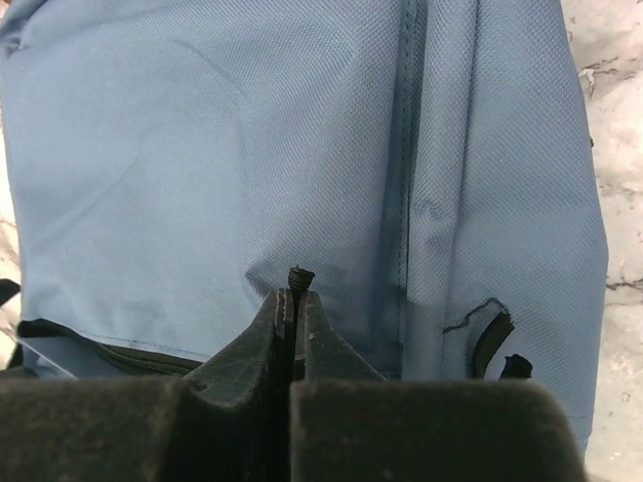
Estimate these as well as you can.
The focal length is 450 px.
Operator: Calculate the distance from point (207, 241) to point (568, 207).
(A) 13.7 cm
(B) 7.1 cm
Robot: (A) 13.7 cm
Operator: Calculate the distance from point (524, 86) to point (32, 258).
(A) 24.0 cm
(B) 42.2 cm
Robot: (A) 24.0 cm
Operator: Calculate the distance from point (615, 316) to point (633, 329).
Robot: 0.9 cm
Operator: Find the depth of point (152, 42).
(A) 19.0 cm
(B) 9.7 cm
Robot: (A) 19.0 cm
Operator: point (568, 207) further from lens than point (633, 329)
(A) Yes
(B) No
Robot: (B) No
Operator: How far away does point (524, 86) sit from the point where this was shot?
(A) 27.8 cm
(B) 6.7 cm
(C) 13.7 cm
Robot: (C) 13.7 cm
